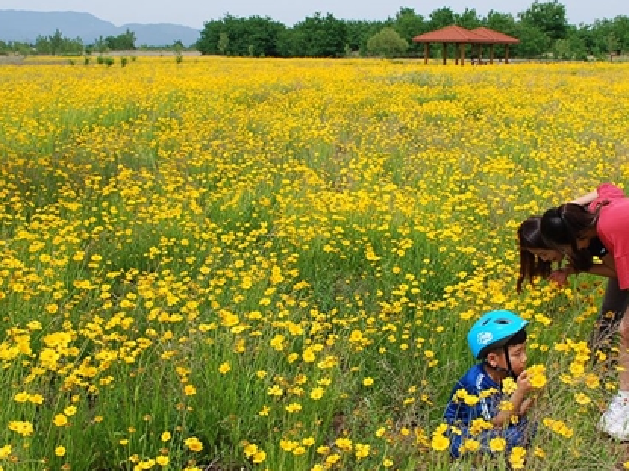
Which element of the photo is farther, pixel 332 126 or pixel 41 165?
pixel 332 126

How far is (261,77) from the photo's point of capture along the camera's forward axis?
60.9ft

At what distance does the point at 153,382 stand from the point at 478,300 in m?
1.87

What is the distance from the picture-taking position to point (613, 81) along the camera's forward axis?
18658 mm

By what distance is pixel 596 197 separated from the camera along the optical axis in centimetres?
360

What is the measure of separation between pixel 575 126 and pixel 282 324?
26.7ft

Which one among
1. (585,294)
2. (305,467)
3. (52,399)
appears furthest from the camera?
(585,294)

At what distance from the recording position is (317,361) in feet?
11.4

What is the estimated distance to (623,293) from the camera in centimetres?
358

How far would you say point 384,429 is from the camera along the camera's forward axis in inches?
102

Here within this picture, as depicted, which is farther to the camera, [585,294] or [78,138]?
[78,138]

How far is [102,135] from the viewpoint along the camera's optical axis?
30.2ft

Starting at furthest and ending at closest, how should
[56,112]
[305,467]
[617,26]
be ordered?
[617,26], [56,112], [305,467]

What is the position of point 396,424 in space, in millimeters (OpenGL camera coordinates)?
(390, -904, -2997)

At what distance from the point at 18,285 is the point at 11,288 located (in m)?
0.20

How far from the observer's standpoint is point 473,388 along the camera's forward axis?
2892 mm

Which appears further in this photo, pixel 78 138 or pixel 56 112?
pixel 56 112

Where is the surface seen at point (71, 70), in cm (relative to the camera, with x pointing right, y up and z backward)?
(-863, 589, -2454)

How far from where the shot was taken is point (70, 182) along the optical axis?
22.4 feet

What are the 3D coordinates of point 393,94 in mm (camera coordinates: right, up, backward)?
(1776, 3126, -14445)

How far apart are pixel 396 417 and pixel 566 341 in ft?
3.20

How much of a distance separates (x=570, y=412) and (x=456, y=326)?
1.15 metres

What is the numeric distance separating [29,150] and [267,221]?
161 inches
